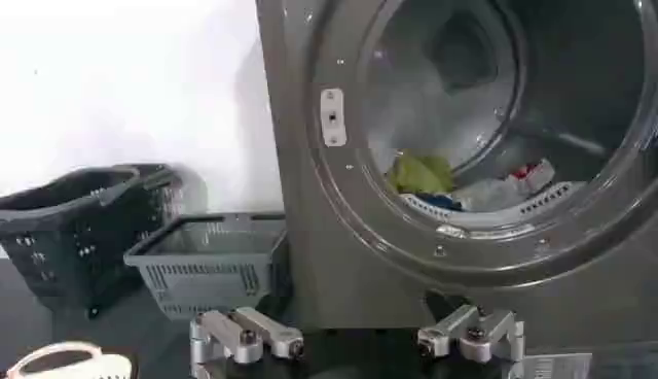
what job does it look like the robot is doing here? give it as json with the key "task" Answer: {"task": "loading or unloading laundry"}
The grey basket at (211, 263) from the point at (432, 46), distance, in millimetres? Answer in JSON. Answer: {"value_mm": 96}
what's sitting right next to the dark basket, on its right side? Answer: a lighter grey basket
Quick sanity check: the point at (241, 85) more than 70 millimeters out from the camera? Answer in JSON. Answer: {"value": true}
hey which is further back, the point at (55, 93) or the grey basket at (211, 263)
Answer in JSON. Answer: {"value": "point at (55, 93)"}
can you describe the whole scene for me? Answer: a grey front-loading machine stands open on the right, with some yellow-green, white, red and blue cloth-like items in its drum. to the left there are plastic baskets in front of a white wall, plus part of a pale item with a handle in the bottom corner. two metallic gripper parts poke in along the bottom edge.
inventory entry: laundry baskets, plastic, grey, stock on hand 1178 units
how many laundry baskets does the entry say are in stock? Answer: the entry says 1178 units are in stock.
